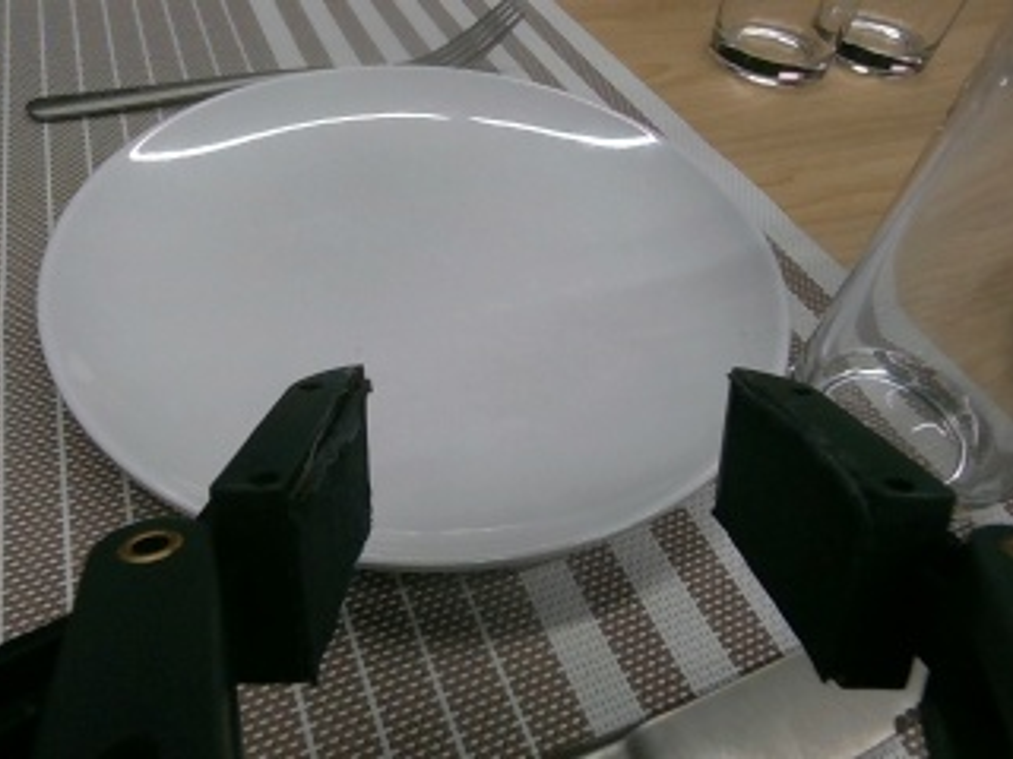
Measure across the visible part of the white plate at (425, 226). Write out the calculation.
Actual size ≈ 18.9 cm
Opposite edges: (42, 319), (786, 319)
Apparent size = 786 − 42 = 744 px
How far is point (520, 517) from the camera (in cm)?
14.5
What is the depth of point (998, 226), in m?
0.125
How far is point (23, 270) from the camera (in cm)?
19.8
